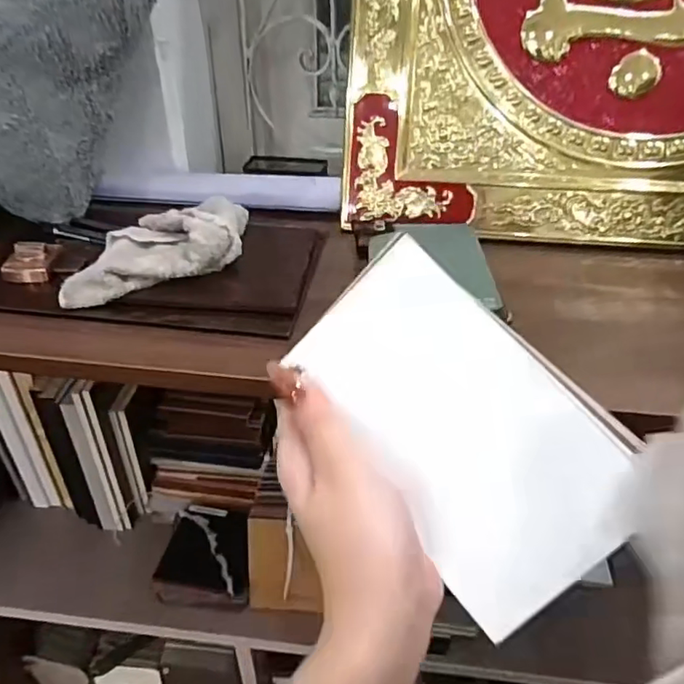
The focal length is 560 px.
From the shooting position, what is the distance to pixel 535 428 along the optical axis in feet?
0.796

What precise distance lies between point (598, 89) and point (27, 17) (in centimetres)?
50.3

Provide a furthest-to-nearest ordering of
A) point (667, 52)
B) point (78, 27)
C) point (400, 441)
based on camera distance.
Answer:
1. point (667, 52)
2. point (78, 27)
3. point (400, 441)

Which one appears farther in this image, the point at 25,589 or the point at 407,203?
the point at 25,589

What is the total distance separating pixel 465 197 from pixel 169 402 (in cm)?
40.0

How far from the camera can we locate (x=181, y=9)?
0.634 m

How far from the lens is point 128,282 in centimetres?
45.4

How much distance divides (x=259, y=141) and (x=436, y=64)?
13.67 inches

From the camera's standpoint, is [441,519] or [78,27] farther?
[78,27]

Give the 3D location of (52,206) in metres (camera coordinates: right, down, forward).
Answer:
(-0.278, -0.130, 0.540)

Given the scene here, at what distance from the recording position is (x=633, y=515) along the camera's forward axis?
22.0 cm

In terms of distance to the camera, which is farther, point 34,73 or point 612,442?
point 34,73

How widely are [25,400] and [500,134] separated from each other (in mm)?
581

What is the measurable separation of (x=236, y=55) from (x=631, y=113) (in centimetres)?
49.8

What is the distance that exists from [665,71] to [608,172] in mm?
102

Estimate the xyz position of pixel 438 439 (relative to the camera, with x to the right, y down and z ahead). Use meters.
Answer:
(0.043, 0.044, 0.254)

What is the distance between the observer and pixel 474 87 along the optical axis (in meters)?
0.537

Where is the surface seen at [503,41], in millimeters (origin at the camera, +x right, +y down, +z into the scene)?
(150, -279, 524)

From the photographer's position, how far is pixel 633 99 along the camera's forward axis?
543 mm

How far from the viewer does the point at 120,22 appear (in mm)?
474

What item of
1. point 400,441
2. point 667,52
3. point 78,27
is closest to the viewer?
point 400,441

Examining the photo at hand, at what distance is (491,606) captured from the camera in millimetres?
234

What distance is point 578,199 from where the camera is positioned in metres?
0.546
